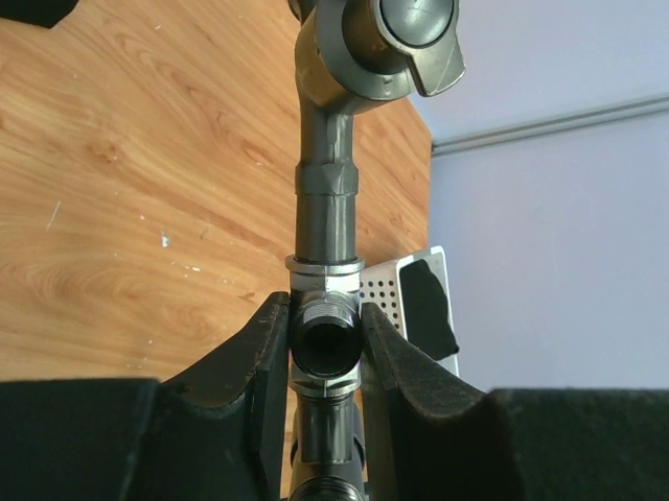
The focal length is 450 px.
**Question:** Which lies at a shorter distance from the camera: the surface at 239,326 or the surface at 591,140?
**Answer:** the surface at 239,326

**Question:** Does the surface at 587,28 lie farther from the camera than the surface at 204,87? Yes or no?
**Answer:** yes

**Question:** From this vantage point, how far off is the surface at 516,51? Roughly is fine.
**Answer:** 79 centimeters

**Question:** How far from the camera would you say the surface at 654,338 is? Roughly is fine.
**Answer:** 76 centimeters

**Question:** Are the camera and the surface at 157,259 separated by more than 90 centimeters? Yes or no?
**Answer:** no

**Question:** How far is the surface at 157,259 away from the surface at 239,326? Roughly is fine.
**Answer:** 12 centimeters

**Question:** Could you tell me how far apart the surface at 516,51 and the surface at 591,140 really are? Roughly is fine.
**Answer:** 27 centimeters

